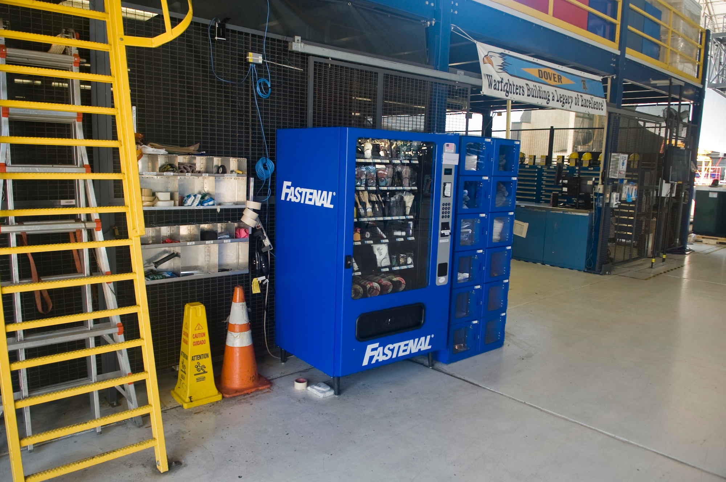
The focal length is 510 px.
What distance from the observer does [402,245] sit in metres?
4.54

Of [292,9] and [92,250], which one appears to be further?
[292,9]

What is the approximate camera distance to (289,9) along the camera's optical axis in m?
4.40

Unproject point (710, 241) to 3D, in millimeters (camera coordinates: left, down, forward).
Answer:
(-8986, 5, 13133)

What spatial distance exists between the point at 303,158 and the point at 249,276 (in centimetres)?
115

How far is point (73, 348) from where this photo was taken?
3688 millimetres

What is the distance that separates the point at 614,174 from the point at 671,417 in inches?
220

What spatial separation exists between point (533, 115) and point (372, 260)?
1379 centimetres

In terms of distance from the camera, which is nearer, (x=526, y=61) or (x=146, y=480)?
(x=146, y=480)

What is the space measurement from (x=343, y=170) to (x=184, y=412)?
6.70 feet

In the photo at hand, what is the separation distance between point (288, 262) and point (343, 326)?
82cm

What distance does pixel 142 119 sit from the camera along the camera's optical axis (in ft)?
12.2

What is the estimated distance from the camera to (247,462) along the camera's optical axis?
3.02 meters

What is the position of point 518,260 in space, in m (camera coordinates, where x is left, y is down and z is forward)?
(-2.98, 0.36, 9.72)

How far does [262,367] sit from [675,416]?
3.27 metres

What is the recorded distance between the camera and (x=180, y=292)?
4.05 metres

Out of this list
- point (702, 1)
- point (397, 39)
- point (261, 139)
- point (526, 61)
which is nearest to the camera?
point (261, 139)

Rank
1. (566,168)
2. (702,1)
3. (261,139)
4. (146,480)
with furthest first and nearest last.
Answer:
(702,1), (566,168), (261,139), (146,480)

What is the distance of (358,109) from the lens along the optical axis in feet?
15.8

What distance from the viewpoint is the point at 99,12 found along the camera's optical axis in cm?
288

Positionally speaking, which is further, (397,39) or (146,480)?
(397,39)

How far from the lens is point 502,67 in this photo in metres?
6.05

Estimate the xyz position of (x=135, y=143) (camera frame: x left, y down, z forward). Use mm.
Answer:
(1565, -672, 3506)
